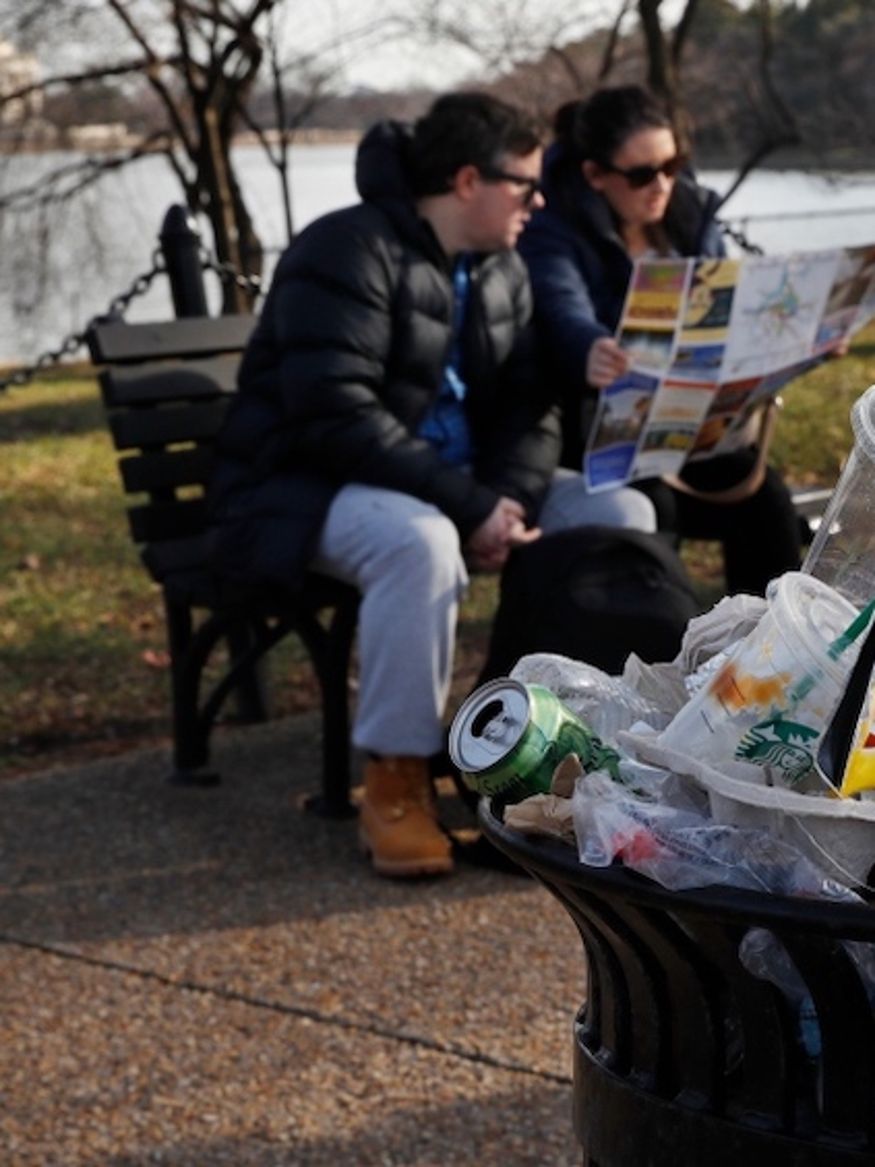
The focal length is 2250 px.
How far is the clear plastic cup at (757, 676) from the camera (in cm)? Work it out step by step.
Edges: (812, 576), (728, 774)
Actual size ≈ 18.3 cm
Size in pixels = √((812 - 728)² + (774 - 576)²) = 215 px
Distance = focal length × actual size / size in pixels = 2250 × 18.3 / 215 = 191.5 cm
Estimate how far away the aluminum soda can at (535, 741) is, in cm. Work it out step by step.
Edges: (447, 751), (616, 751)
Actual size ≈ 15.2 cm
Size in pixels = 616 - 447 = 169 px
Distance = focal length × actual size / size in pixels = 2250 × 15.2 / 169 = 202.4 cm
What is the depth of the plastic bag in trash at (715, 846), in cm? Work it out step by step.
Edges: (572, 804), (859, 902)
Actual size ≈ 25.2 cm
Size in pixels = √((859 - 572)² + (902 - 804)²) = 303 px
Distance = focal length × actual size / size in pixels = 2250 × 25.2 / 303 = 187.1 cm
